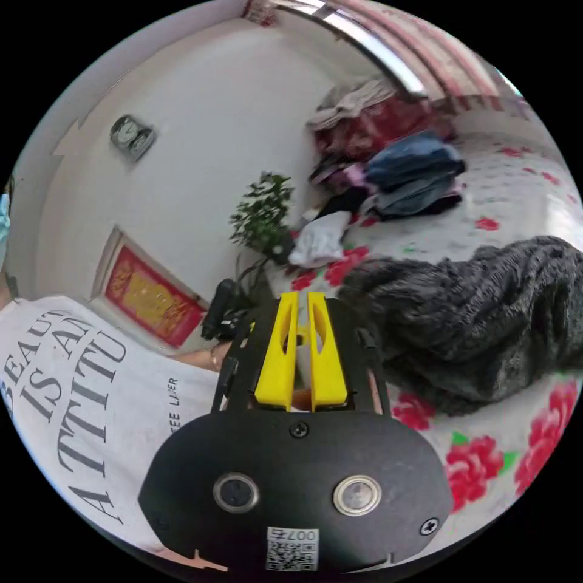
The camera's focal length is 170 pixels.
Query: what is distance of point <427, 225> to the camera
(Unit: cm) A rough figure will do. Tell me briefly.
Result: The distance from the camera to point <427, 225> is 51 centimetres.
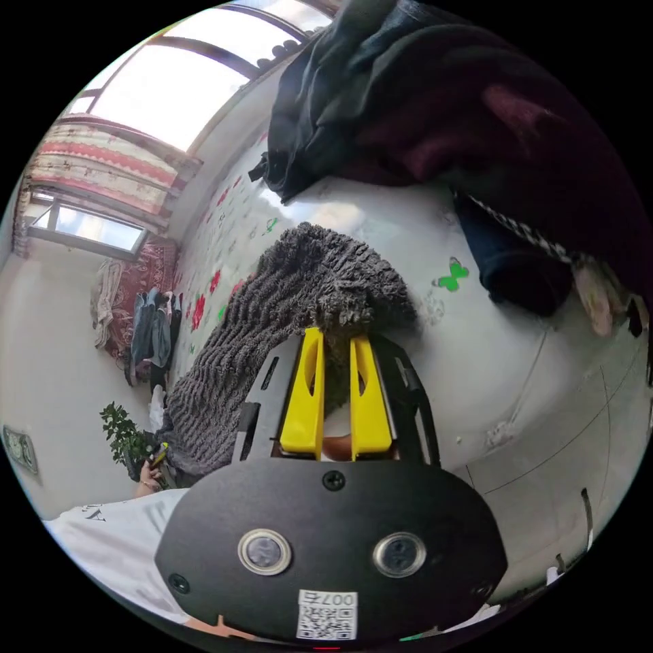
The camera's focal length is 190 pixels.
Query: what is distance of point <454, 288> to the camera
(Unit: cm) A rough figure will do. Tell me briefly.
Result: The distance from the camera to point <454, 288> is 18 centimetres.
